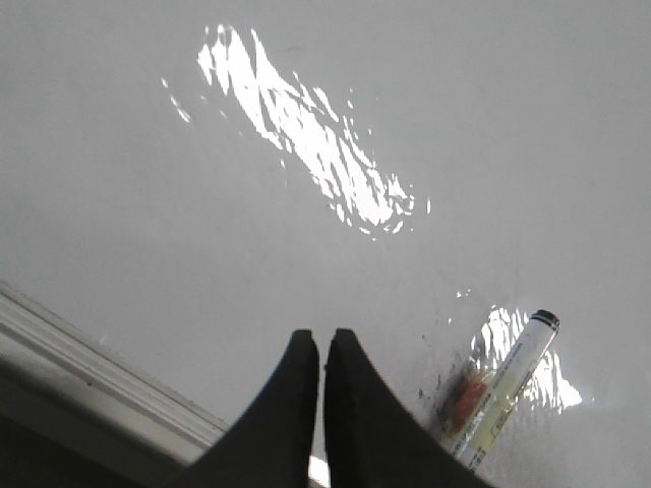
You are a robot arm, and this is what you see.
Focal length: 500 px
| the surface at (355, 216) to the surface at (424, 22) straight line | 10.0 cm |
| the surface at (216, 422) distance from lens | 19.4 cm |
| depth order the surface at (355, 216) vs the surface at (60, 127) - farther | the surface at (355, 216) |
| farther of the surface at (363, 427) and the surface at (525, 176) | the surface at (525, 176) |
| Euclidean the surface at (363, 427)–the surface at (411, 59) | 20.3 cm |
| Distance (the surface at (216, 422), the surface at (525, 176)) | 21.8 cm |
